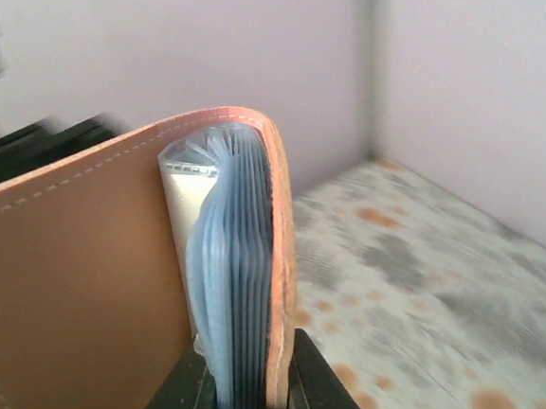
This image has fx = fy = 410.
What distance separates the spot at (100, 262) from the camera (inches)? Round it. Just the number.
4
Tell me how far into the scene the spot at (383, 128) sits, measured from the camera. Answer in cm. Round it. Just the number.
85
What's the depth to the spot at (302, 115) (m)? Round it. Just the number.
0.78
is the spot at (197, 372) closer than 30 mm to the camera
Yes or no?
No.
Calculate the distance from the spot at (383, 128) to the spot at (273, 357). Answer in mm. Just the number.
831
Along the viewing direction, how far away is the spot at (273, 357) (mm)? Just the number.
69
